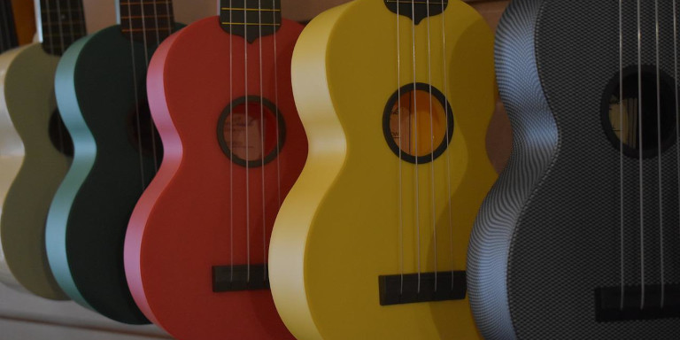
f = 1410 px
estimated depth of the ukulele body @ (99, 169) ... 105.5 centimeters
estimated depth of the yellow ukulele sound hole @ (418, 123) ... 94.2 centimeters
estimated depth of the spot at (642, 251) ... 81.7 centimeters
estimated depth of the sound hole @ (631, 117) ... 84.0 centimeters
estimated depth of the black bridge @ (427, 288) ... 91.6 centimeters
